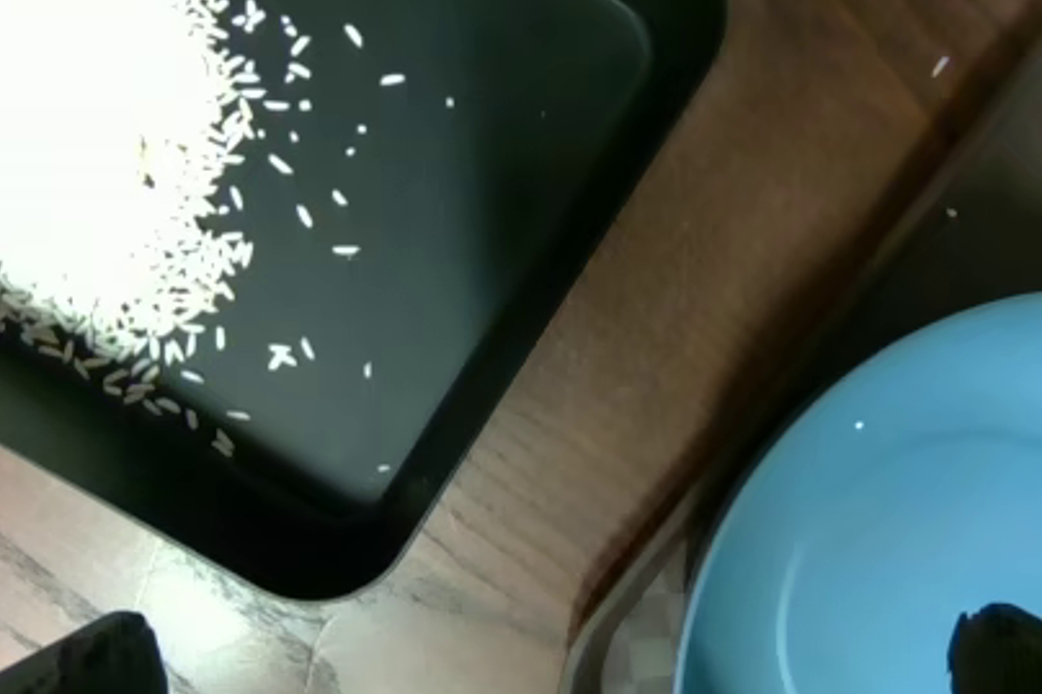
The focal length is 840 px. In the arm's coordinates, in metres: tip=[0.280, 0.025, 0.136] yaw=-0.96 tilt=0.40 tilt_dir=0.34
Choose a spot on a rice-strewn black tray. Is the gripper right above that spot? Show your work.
Rice-strewn black tray: at (566, 34)
Where the gripper would land: (493, 440)
Error right in the image ≈ 0.019 m
Error up in the image ≈ 0.112 m
Image right, in the arm's axes = (cos(yaw), sin(yaw)) = (cos(-0.96), sin(-0.96)) = (0.574, -0.819)
Image up, in the arm's axes = (-sin(yaw), cos(yaw)) = (0.819, 0.574)
Move = error right · image right + error up · image up = 0.019 · (0.574, -0.819) + 0.112 · (0.819, 0.574) = (0.103, 0.049) m
New position = tip + move = (0.280, 0.025) + (0.103, 0.049) = (0.383, 0.074) m
Distance to move = √(0.103² + 0.049²) = 0.114 m
Lined up (within 0.02 m)? 0.114 ≥ 0.02, so no
